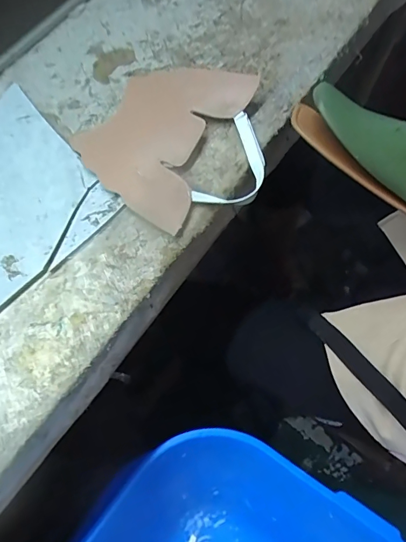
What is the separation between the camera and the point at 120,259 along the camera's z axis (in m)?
0.399

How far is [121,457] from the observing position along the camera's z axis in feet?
3.011

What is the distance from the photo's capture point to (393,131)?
1.369 feet

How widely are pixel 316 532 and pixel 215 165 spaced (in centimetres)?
49.4

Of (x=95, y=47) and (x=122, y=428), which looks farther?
(x=122, y=428)

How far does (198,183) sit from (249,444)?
33.9 cm

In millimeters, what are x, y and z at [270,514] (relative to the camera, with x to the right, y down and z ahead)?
(91, 330, 577)

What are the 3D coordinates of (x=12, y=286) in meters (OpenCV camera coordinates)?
(-0.172, 0.014, 0.385)

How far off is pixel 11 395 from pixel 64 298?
9.1 centimetres

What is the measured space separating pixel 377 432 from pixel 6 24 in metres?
0.607

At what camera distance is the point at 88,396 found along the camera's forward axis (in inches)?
15.61

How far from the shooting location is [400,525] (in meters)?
0.897

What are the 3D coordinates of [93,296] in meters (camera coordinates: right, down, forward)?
(-0.099, 0.023, 0.386)

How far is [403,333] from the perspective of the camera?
0.495 meters

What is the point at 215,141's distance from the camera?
450 millimetres

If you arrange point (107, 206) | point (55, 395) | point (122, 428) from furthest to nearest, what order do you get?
1. point (122, 428)
2. point (107, 206)
3. point (55, 395)

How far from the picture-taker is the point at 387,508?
2.972ft

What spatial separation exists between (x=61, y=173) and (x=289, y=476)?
44.9 centimetres

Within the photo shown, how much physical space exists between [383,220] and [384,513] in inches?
27.67

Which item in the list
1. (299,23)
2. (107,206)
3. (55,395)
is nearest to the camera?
(55,395)

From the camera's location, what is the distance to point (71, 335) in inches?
14.60

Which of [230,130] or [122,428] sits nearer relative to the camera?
[230,130]
